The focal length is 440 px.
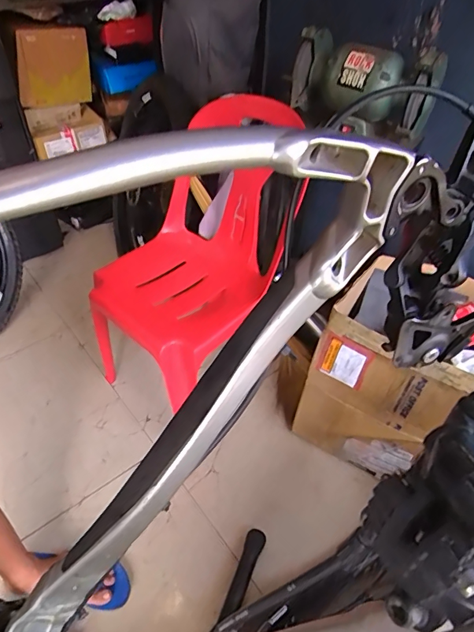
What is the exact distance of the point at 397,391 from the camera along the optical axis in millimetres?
947

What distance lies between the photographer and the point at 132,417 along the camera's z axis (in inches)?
51.62

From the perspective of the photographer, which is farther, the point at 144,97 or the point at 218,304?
the point at 144,97

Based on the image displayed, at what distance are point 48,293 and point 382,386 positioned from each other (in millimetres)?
1241

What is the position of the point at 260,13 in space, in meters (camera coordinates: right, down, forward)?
(0.067, -0.848, 1.240)

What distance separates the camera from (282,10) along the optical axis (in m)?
1.206

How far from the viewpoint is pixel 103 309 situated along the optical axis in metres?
1.049

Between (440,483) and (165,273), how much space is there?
108.9 centimetres

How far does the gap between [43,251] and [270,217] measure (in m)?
1.071

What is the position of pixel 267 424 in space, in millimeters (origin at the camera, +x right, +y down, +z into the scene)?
(85, 301, 1222)

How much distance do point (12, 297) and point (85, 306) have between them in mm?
236

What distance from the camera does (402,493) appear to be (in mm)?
108

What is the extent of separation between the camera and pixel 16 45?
55.51 inches

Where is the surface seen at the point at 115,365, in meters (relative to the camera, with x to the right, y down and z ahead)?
(-0.375, 0.153, 1.368)

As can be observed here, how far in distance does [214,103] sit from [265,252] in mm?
510

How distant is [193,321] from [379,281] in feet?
1.676

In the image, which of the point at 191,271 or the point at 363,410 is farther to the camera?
the point at 191,271

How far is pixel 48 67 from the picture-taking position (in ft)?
4.848

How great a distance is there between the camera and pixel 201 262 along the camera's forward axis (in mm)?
1170

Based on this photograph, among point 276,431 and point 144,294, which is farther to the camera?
point 276,431

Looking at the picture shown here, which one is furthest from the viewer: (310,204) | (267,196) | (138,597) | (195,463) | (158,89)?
(158,89)

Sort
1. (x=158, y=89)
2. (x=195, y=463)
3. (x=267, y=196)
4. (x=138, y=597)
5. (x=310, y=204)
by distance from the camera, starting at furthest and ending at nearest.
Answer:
(x=158, y=89), (x=310, y=204), (x=267, y=196), (x=138, y=597), (x=195, y=463)

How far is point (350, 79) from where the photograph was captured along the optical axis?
913 mm
